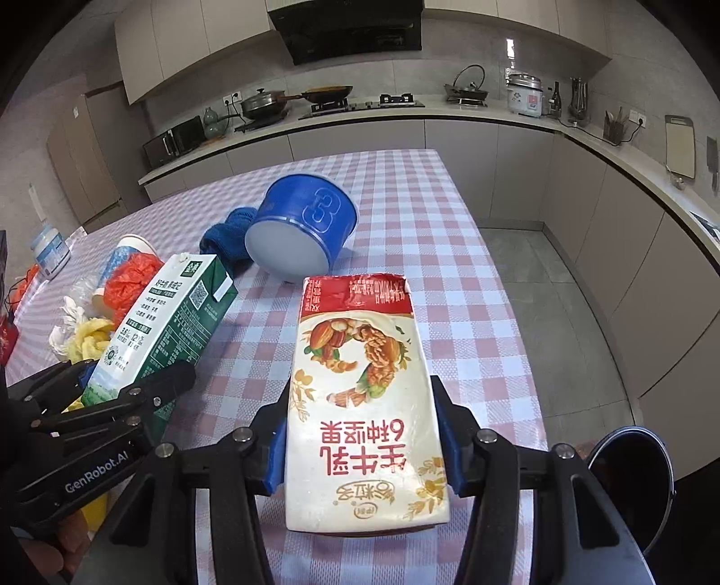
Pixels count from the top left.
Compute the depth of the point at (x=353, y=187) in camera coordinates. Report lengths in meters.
about 0.322 m

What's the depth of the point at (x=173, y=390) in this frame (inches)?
about 4.1 in

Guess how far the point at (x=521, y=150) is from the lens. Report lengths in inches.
about 47.1 in

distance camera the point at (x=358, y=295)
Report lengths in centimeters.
about 11.5 cm

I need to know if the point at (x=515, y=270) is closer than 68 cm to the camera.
no

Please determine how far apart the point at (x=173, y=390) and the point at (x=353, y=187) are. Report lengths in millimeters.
about 301 mm

